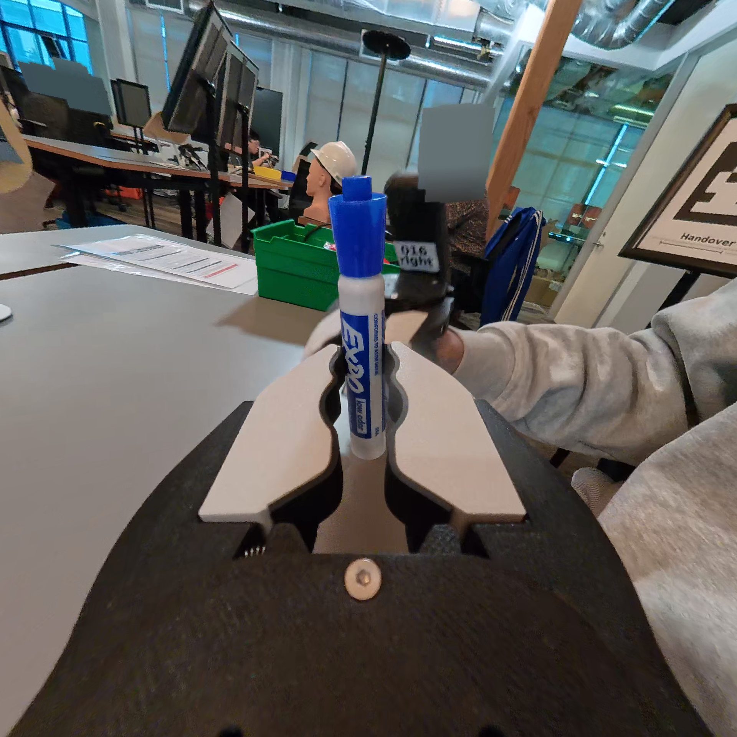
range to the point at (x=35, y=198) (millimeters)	1922
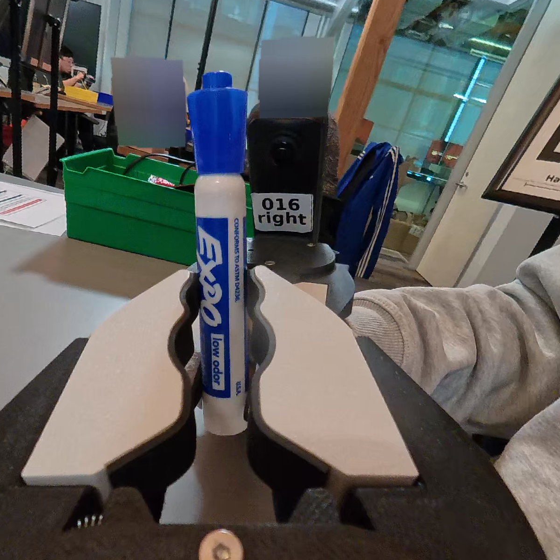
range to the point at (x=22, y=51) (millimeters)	1113
